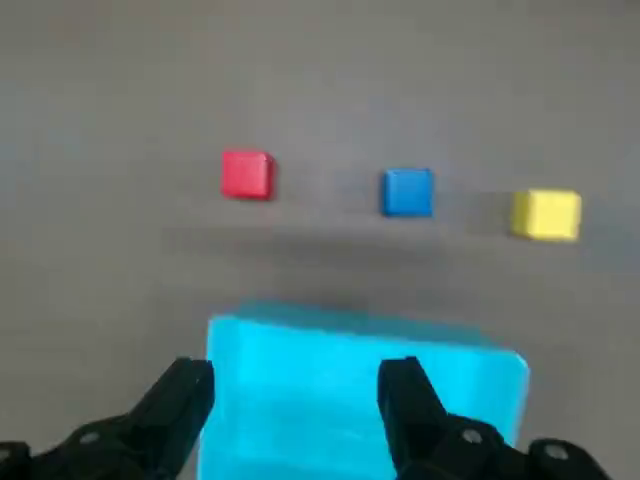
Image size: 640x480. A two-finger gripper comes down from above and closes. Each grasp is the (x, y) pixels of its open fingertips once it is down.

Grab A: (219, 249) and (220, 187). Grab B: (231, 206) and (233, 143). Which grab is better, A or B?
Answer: B

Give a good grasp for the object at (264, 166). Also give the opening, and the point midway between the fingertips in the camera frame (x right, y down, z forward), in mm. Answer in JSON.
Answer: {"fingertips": [[221, 175], [281, 176]], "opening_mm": 71, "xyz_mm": [-84, -80, 454]}

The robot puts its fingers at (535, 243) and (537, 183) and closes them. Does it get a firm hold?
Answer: Yes

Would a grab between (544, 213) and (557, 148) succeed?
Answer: No

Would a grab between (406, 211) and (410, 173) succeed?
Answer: No

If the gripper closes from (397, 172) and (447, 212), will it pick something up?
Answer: No

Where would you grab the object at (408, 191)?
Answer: [[373, 193], [434, 192]]

